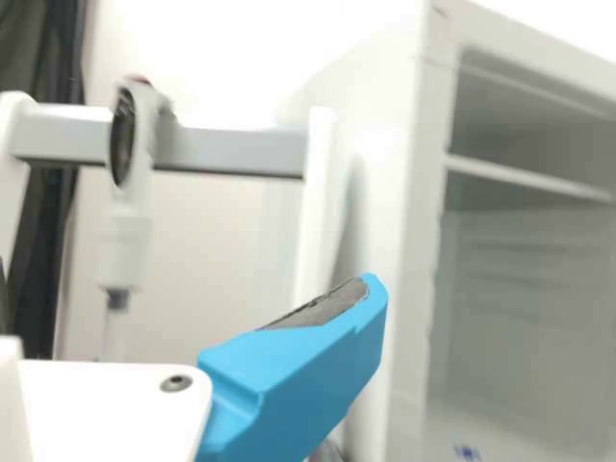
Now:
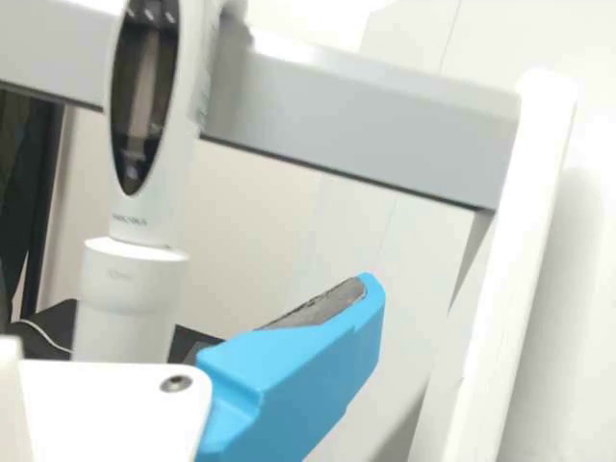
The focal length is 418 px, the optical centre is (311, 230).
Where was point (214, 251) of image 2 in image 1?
[203, 322]
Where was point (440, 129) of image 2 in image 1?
[274, 144]
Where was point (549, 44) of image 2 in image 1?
[343, 101]
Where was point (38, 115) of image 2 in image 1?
[45, 229]
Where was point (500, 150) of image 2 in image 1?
[304, 149]
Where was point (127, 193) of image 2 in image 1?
[118, 186]
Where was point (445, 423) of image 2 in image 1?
[296, 284]
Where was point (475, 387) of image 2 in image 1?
[306, 260]
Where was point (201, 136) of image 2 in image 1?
[155, 167]
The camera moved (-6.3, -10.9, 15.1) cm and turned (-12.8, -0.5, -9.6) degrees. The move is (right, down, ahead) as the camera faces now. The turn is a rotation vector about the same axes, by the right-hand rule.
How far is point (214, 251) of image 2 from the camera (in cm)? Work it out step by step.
Same point in image 1: (203, 322)
Lens distortion: small
With the camera's turn undone = (203, 322) rotated by (12.8, 0.5, 9.6) degrees = (203, 209)
Parallax in y = 209 - 251 = -42 px
Pixels from centre = 209 - 230 = -21 px
Depth = (focal length · move down - pixels from centre · move ahead) / parallax = (418 · (-10.9) - (-21) · 15.1) / (-42) = (-4556.2 - (-317.1)) / (-42) = -4239.1 / (-42) = 100.9 cm
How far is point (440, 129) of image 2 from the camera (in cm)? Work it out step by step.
Same point in image 1: (274, 144)
Lens distortion: small
With the camera's turn undone = (274, 144) rotated by (12.8, 0.5, 9.6) degrees = (299, 35)
Parallax in x = 299 - 440 = -141 px
Pixels from centre = 299 - 311 = -12 px
Depth = (focal length · move right - pixels from centre · move ahead) / parallax = (418 · (-6.3) - (-12) · 15.1) / (-141) = (-2633.4 - (-181.2)) / (-141) = -2452.2 / (-141) = 17.4 cm
